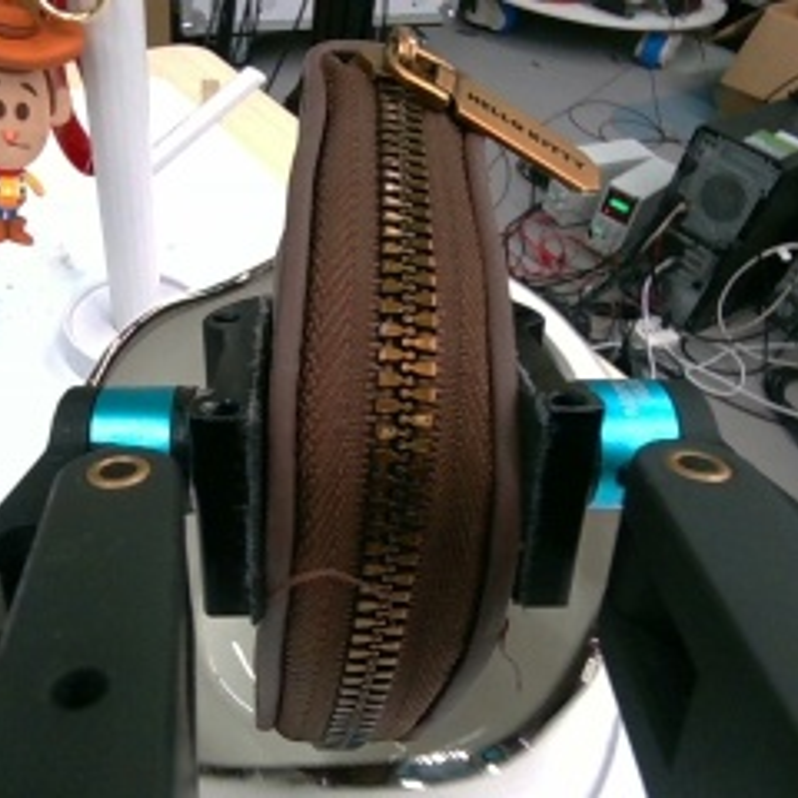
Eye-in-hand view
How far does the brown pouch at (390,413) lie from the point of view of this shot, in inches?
It's about 3 inches away.

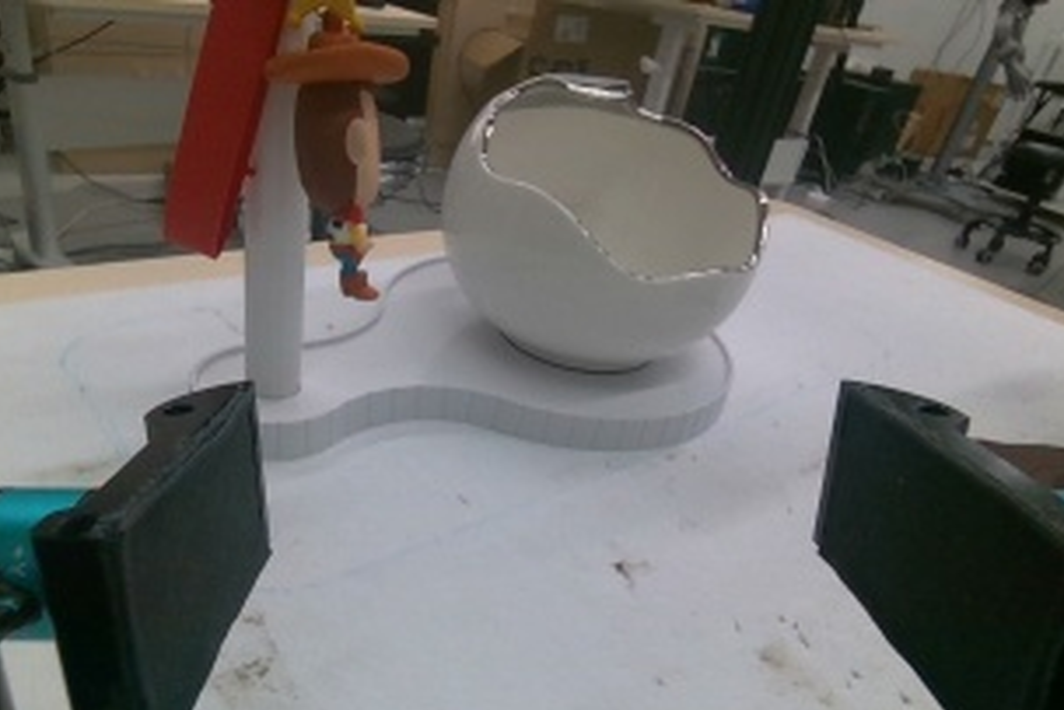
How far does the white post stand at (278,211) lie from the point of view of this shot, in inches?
It's about 10 inches away.

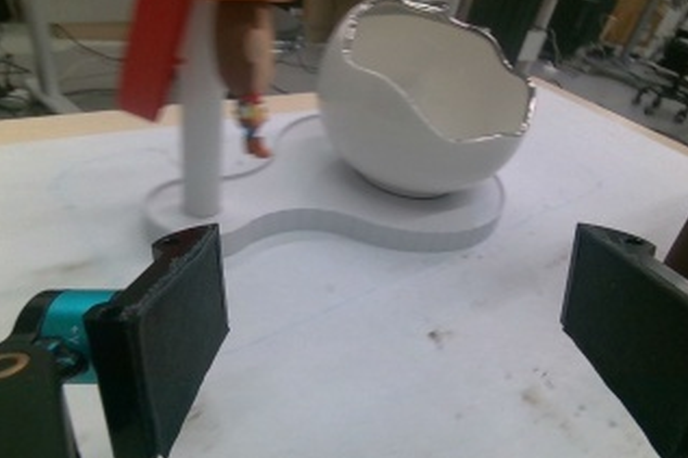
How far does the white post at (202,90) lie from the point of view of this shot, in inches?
It's about 8 inches away.

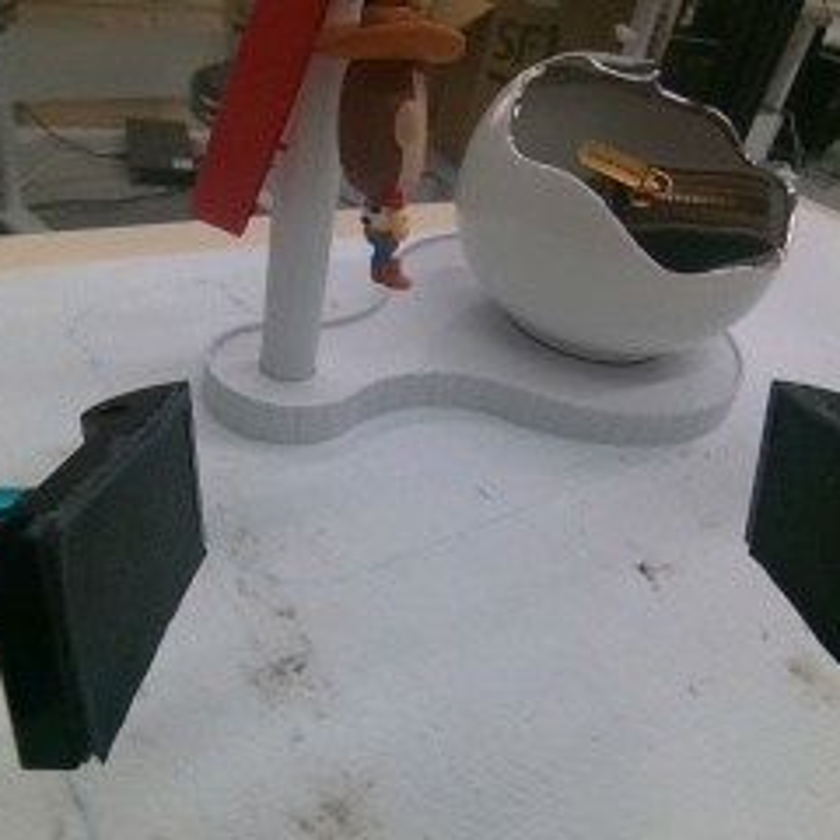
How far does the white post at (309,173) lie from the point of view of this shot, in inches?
It's about 9 inches away.

